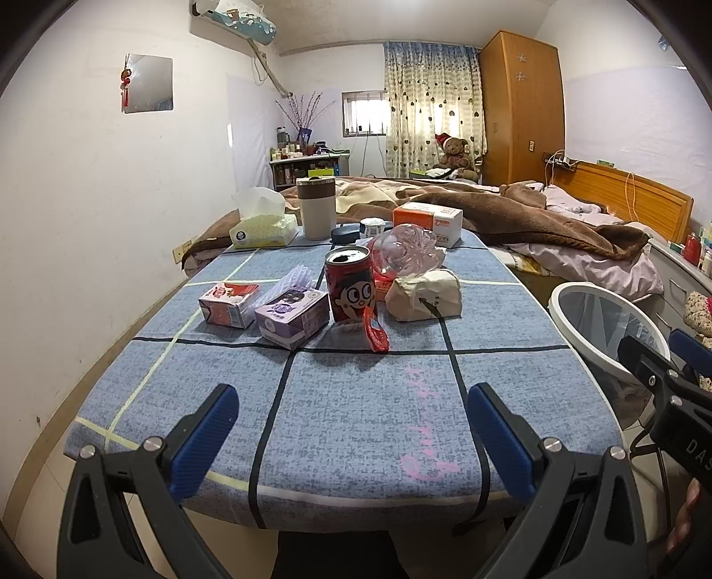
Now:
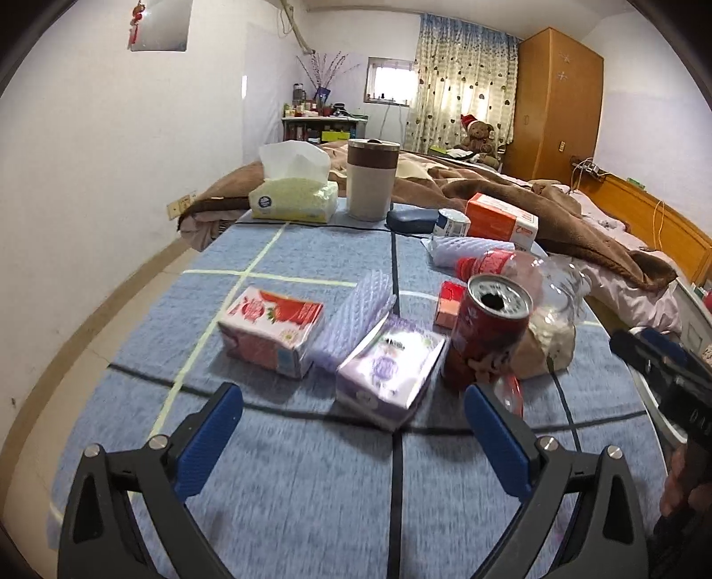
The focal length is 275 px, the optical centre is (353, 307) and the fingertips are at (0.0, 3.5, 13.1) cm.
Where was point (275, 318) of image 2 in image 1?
[230, 295]
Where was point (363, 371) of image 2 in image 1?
[267, 309]
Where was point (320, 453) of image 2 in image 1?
[245, 361]
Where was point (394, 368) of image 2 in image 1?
[288, 308]
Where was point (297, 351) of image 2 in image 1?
[238, 307]
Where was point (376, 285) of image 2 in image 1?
[296, 273]
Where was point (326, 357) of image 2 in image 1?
[253, 309]
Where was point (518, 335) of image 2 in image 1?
[367, 277]
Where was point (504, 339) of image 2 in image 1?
[351, 279]
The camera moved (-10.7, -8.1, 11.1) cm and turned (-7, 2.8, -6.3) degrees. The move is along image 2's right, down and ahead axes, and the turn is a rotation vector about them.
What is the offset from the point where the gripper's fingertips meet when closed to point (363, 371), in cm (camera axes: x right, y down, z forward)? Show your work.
In image 1: (267, 309)
Lens distortion: small
Corrected for the turn = (267, 309) rotated by (7, -2.8, 6.3) degrees = (253, 265)
Disparity in x = 253 − 363 = -110 px
Pixels from centre = 253 − 353 = -100 px
Depth = (focal length × move right − pixels from centre × move ahead) / disparity = (275 × (-10.7) − (-100) × 11.1) / (-110) = (-2942.5 − (-1110)) / (-110) = -1832.5 / (-110) = 16.7 cm
Right of the camera = (x − centre x) × depth / focal length = (363 − 353) × 16.7 / 275 = 0.6 cm
Down from the camera = (y − centre y) × depth / focal length = (371 − 307) × 16.7 / 275 = 3.9 cm
Offset = (right, down, depth) − fingertips = (0.6, 3.9, 16.7) − (0.0, 3.5, 13.1) = (0.6, 0.4, 3.6) cm
Between the fingers? no
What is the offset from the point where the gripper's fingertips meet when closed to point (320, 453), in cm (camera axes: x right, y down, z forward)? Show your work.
In image 1: (245, 361)
Lens distortion: too large to triangulate
Depth by eye ≈ 15.3 cm
Right of the camera ≈ -2.0 cm
Down from the camera ≈ 9.1 cm
Offset = (right, down, depth) − fingertips = (-2.0, 9.1, 15.3) − (0.0, 3.5, 13.1) = (-2.0, 5.6, 2.2) cm
Between the fingers? no
